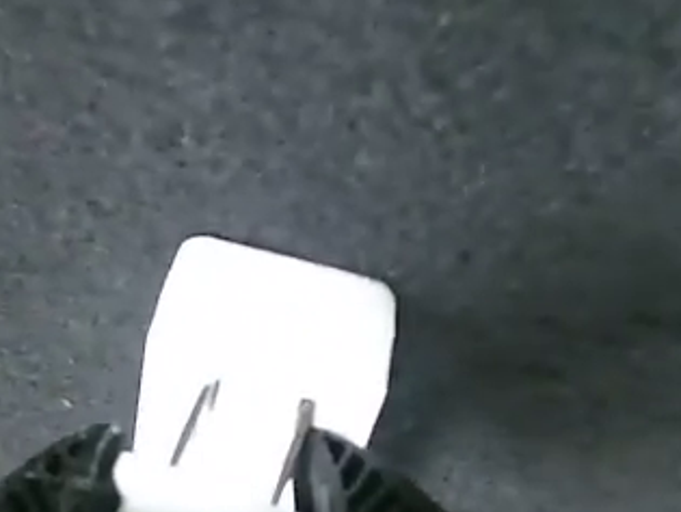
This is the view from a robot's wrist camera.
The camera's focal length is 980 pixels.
Query: I want the one farther from the camera, pixel (x=225, y=173) or pixel (x=543, y=497).
Result: pixel (x=543, y=497)
Query: I'd like the distance from the camera to pixel (x=481, y=24). [millimetres] Just the number.
Result: 100
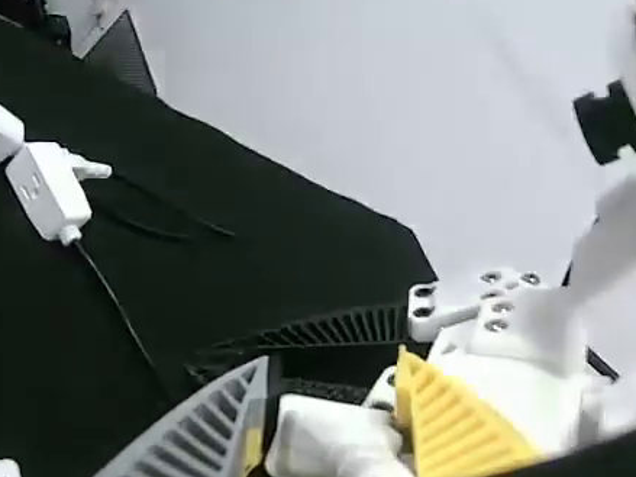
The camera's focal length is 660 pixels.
Query: I want the one farther from the camera, pixel (x=464, y=412) or pixel (x=258, y=139).
Result: pixel (x=258, y=139)
Query: I'd like the distance from the camera to pixel (x=371, y=103). [millimetres] Just the number.
Result: 993
